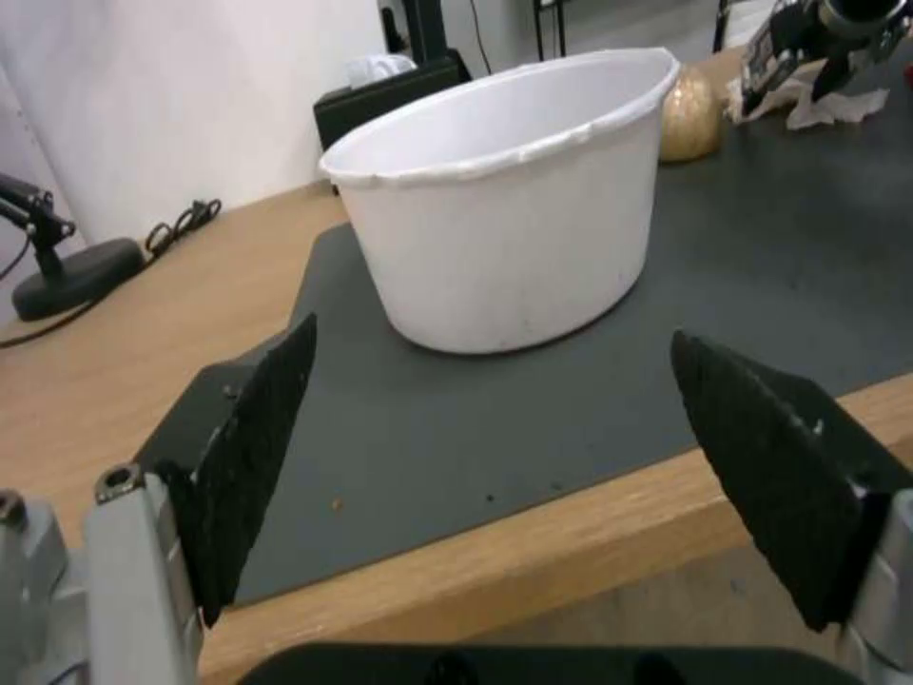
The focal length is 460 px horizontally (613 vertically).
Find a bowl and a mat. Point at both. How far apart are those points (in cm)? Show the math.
Bowl: at (514, 220), depth ≈ 22.1 cm
Mat: at (571, 380), depth ≈ 23.9 cm
Difference across the image ≈ 6.6 cm
Depth difference = 23.9 - 22.1 = 1.8 cm
Total distance = √(difference across the image² + depth difference²) = √(6.6² + 1.8²) = 6.8 cm
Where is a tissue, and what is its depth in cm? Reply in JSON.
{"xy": [826, 100], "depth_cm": 41.6}
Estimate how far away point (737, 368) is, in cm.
9.8
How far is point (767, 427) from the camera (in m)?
0.089
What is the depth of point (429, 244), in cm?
23.6
